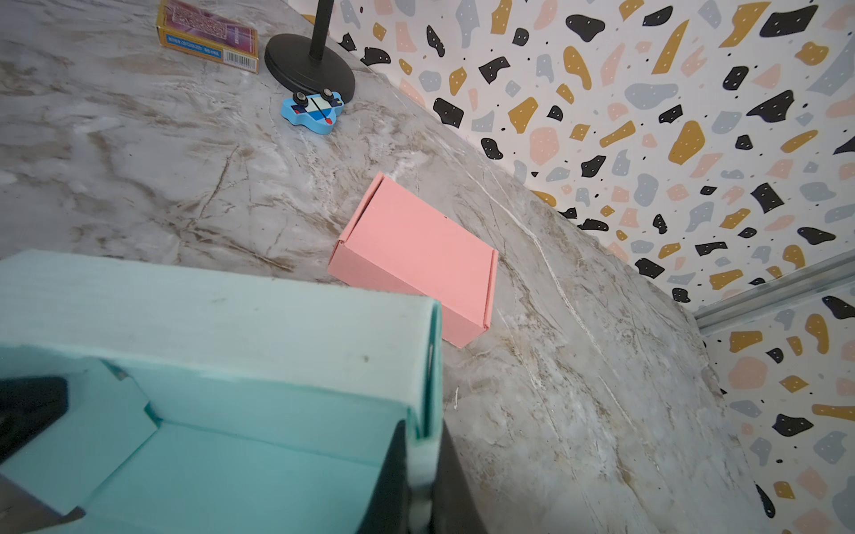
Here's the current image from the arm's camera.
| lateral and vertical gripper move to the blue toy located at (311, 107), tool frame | 0.12m to the left / 0.08m up |
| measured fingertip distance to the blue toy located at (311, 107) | 0.35m |
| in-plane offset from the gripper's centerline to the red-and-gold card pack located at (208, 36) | 0.22m to the left / 0.15m up |
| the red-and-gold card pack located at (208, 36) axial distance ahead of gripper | 0.33m |
